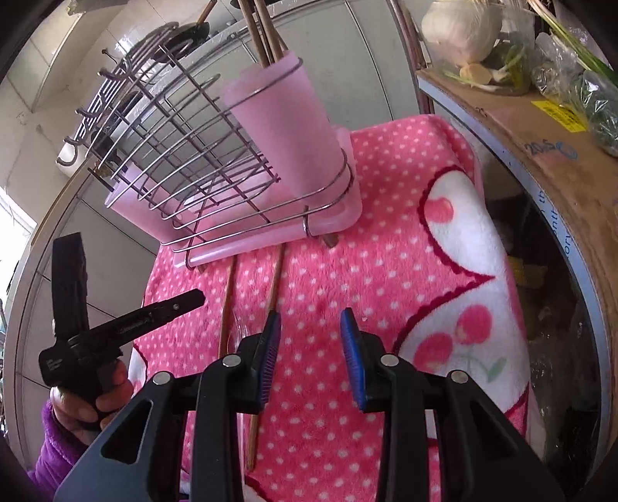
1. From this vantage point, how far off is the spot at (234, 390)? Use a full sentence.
In camera coordinates, the spot at (234, 390) has a depth of 6.7 cm.
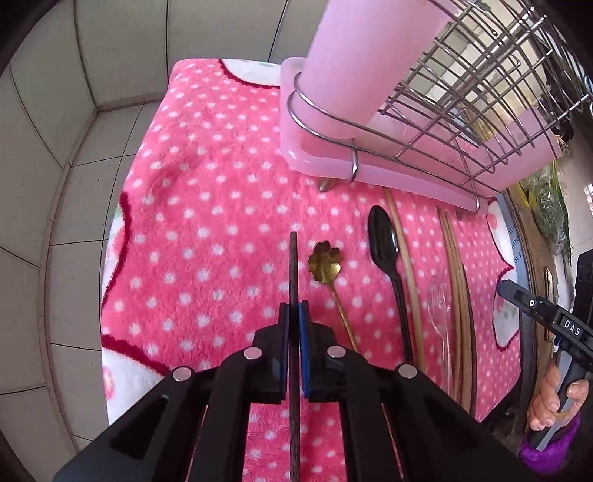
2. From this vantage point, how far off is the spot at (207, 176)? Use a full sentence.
In camera coordinates, the spot at (207, 176) has a depth of 15.3 cm.
